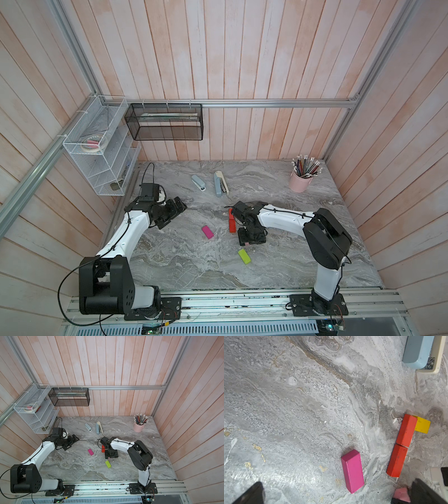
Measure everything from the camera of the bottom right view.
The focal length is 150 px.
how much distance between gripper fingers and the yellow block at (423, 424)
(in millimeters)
Measured at the fingertips, my distance to the yellow block at (423, 424) is 293 mm.
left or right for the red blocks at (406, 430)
Aligning the TCP with the red blocks at (406, 430) requires a shift to the right.
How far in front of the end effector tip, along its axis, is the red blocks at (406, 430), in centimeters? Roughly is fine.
In the pointing direction, the distance still to close between the jaws and the red blocks at (406, 430) is 17 cm.
